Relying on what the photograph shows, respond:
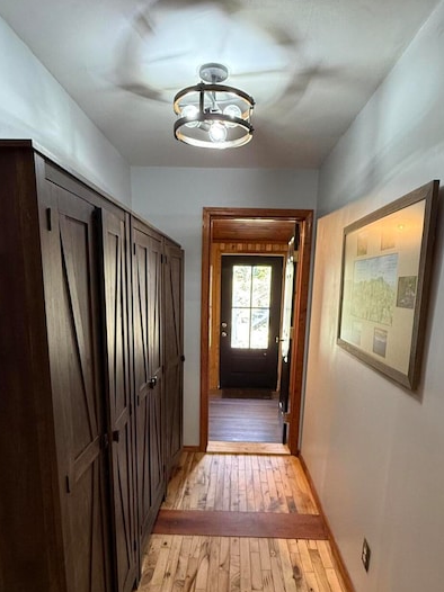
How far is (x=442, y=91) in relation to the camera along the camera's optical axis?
4.66 feet

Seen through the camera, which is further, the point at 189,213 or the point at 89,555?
the point at 189,213

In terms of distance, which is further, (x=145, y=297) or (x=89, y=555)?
(x=145, y=297)

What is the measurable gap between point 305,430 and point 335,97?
7.95 ft

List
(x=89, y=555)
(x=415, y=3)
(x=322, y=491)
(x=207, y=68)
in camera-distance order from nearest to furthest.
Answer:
(x=89, y=555) < (x=415, y=3) < (x=207, y=68) < (x=322, y=491)

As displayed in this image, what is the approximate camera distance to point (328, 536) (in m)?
2.18

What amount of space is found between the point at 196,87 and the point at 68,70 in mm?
695

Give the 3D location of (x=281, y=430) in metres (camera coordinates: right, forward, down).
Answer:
(0.68, 4.13, 1.55)

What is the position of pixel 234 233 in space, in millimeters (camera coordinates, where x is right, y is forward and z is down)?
(169, 5146, -738)

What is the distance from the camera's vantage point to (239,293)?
5.98m

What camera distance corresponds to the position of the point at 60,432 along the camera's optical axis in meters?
1.01

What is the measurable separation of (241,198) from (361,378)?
2.07m

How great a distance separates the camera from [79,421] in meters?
1.16

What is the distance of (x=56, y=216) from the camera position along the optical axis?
3.53ft

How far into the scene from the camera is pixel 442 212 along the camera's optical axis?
129cm

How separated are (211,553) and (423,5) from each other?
8.82ft

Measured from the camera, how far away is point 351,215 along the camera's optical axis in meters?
2.29

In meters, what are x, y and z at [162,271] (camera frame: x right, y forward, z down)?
(-0.37, 2.49, -0.13)

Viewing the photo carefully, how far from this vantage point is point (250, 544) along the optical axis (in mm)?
2129

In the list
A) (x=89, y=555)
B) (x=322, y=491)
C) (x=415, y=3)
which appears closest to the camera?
(x=89, y=555)

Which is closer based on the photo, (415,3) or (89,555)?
(89,555)

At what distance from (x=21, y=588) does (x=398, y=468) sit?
4.46ft

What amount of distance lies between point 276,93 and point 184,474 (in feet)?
8.95
